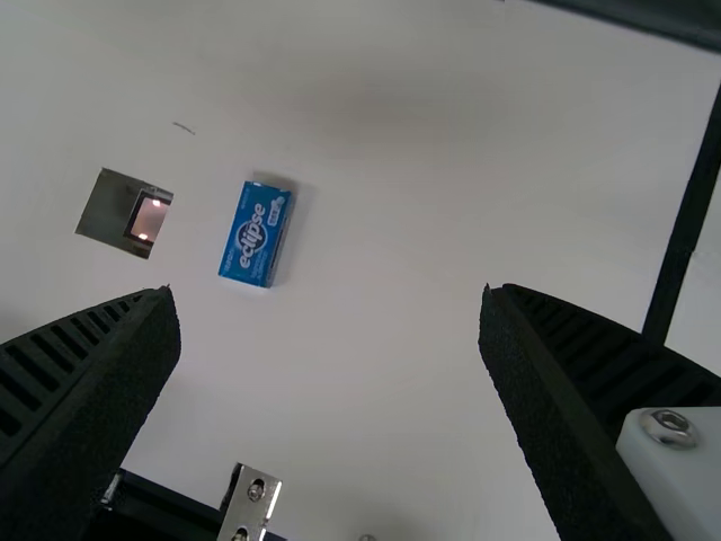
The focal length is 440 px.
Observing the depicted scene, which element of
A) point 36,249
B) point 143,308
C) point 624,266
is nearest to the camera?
point 143,308

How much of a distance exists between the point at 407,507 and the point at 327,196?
0.245 metres

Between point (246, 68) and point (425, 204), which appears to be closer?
point (425, 204)

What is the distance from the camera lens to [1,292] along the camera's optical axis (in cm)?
36.6

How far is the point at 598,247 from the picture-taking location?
1.104 feet

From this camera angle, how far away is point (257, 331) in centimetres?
34.8

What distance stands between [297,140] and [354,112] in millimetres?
51

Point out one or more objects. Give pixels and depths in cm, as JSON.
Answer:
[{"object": "box", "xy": [256, 233], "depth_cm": 33.4}]

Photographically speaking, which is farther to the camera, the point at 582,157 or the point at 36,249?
the point at 36,249

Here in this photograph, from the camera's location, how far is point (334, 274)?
1.143ft

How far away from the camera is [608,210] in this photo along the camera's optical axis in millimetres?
339

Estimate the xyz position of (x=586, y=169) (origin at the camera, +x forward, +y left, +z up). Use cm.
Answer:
(34.3, -17.6, 7.8)

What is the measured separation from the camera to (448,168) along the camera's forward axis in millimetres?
351

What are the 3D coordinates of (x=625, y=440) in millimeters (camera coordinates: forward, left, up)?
(62, -38, -24)

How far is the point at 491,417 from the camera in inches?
12.96

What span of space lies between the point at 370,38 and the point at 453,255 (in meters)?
0.193

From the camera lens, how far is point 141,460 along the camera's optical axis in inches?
13.54

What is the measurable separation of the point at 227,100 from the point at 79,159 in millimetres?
136
